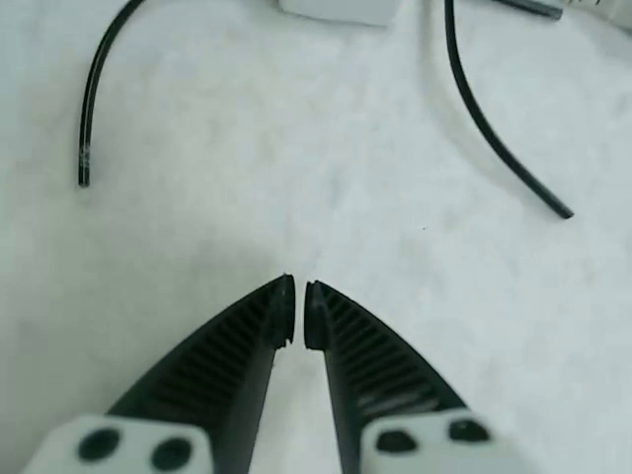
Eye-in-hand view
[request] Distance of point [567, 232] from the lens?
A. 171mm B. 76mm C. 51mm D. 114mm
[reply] A
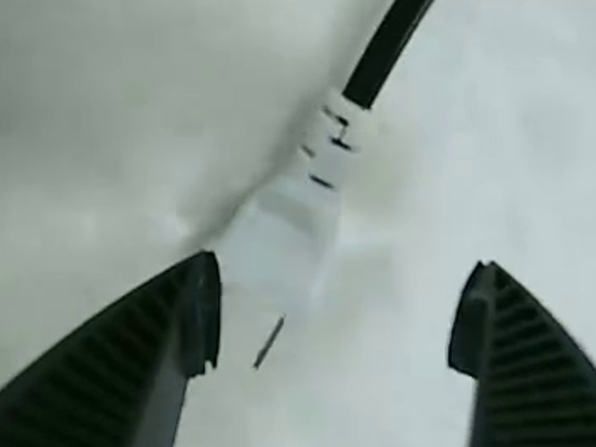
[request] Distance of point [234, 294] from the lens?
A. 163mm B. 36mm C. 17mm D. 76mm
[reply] A
